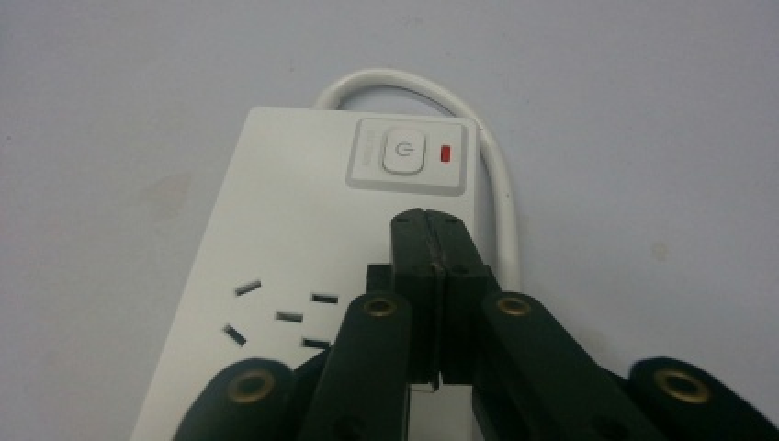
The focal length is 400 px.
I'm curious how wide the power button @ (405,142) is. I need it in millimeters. Best guess: 13 millimeters.
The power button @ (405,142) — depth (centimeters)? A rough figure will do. Its depth is about 13 centimeters.
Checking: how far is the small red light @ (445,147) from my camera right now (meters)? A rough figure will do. Close to 0.13 meters.
